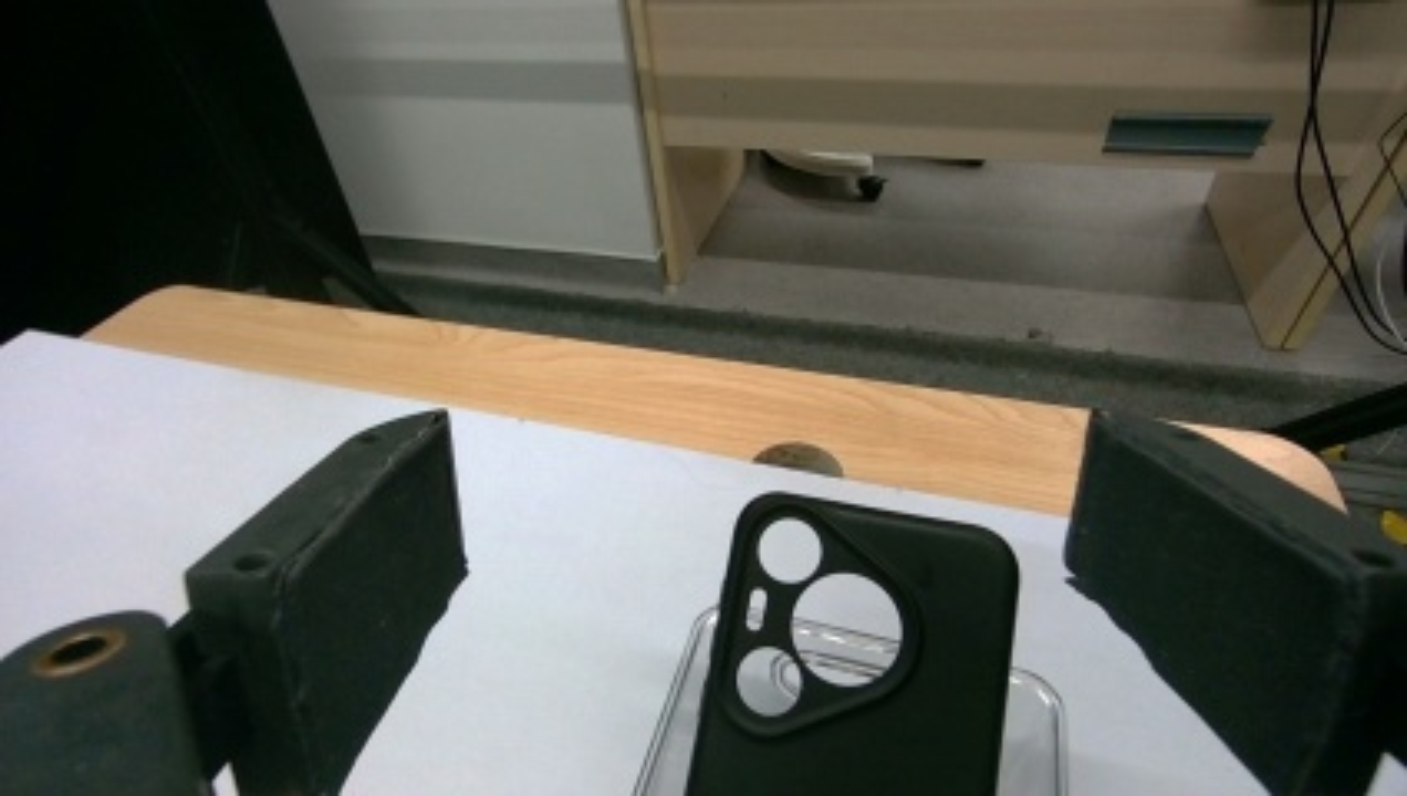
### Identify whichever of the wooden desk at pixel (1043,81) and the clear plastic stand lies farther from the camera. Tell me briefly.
The wooden desk, it's more distant.

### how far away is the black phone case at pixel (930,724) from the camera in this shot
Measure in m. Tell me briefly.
Maybe 0.180 metres.

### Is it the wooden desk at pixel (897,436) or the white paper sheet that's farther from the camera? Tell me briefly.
The wooden desk is deeper.

